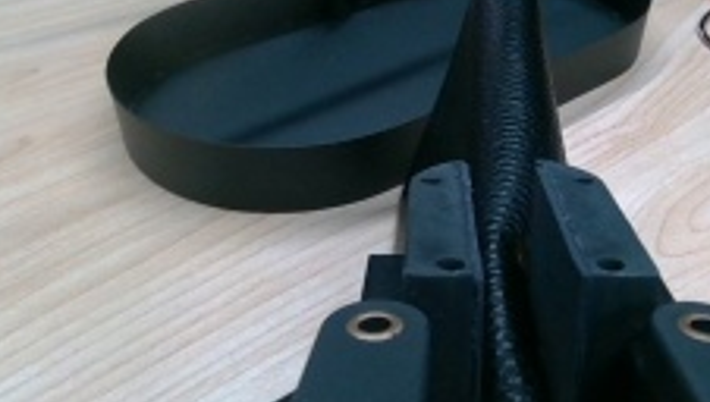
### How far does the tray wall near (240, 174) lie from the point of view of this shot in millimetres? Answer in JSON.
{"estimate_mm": 256}

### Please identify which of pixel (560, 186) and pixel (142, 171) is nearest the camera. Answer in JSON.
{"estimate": "pixel (560, 186)"}

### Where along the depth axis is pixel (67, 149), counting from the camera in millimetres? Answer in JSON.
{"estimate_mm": 303}

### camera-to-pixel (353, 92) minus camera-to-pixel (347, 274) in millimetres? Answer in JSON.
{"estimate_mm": 97}

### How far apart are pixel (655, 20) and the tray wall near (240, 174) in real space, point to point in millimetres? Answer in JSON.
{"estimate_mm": 287}

